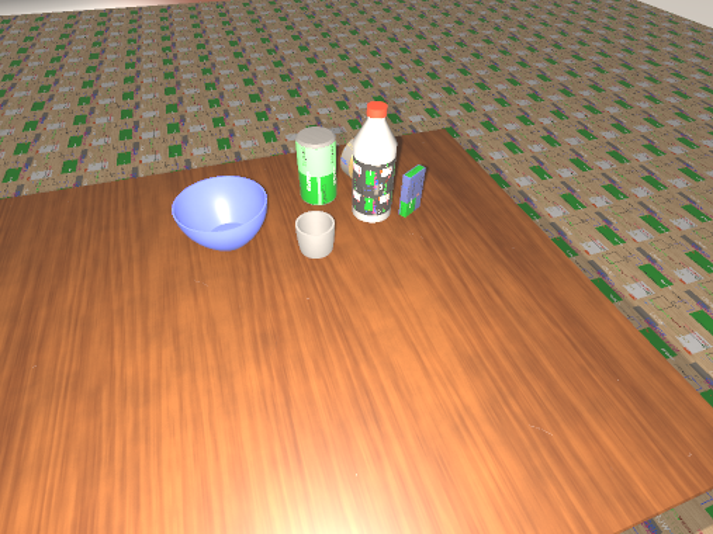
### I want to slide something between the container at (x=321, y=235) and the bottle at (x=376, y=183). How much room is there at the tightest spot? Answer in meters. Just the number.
0.069

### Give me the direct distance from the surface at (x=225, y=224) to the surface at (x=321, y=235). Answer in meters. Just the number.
0.188

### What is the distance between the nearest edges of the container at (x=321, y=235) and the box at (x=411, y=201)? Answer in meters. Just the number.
0.133

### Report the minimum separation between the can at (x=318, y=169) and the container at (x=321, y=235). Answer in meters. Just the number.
0.073

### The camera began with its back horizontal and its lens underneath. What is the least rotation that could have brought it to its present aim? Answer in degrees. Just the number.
43

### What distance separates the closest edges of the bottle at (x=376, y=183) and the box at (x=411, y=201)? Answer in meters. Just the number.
0.015

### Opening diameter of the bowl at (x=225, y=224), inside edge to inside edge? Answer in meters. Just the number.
0.135

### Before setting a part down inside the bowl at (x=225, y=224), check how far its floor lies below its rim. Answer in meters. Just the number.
0.069

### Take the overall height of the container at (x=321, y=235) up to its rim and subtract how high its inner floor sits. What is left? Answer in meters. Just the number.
0.047

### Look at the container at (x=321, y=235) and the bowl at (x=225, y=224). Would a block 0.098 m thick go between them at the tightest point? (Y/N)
N

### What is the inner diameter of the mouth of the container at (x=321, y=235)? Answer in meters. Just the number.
0.053

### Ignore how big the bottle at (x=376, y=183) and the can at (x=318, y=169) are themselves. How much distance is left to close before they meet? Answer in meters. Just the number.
0.036

